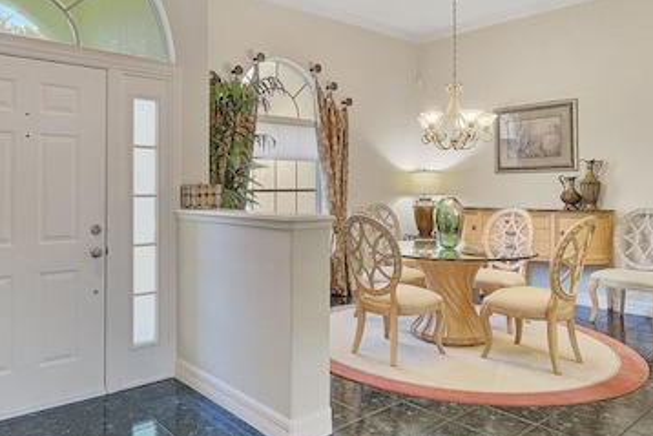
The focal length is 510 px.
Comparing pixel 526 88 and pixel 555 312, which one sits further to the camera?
pixel 526 88

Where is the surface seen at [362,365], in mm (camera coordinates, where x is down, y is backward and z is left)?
(1049, -3811, -232)

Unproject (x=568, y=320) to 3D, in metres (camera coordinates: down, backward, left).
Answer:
(0.73, -4.02, -1.74)

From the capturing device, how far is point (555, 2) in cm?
595

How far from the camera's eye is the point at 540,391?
3.48 meters

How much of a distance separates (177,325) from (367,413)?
4.48 feet

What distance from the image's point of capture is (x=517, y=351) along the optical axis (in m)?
4.27

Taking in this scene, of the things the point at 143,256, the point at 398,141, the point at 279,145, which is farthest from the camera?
the point at 398,141

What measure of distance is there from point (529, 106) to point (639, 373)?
3.39 m

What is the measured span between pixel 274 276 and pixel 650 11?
199 inches

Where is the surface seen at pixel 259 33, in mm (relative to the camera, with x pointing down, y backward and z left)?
(-2059, -5498, 757)

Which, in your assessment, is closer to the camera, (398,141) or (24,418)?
(24,418)

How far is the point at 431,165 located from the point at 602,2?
2.69m

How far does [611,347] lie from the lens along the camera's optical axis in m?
4.45

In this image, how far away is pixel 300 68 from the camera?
5.91 m

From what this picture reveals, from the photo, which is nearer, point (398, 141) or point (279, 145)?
point (279, 145)

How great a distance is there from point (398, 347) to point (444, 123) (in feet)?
12.4

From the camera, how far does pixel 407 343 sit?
4399 millimetres

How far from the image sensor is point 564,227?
18.6 ft

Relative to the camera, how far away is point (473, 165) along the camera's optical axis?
680 cm

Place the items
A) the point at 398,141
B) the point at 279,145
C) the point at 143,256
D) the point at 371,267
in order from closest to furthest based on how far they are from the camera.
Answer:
the point at 143,256
the point at 371,267
the point at 279,145
the point at 398,141

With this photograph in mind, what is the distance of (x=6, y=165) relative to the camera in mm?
2687

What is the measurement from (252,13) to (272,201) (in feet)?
6.90
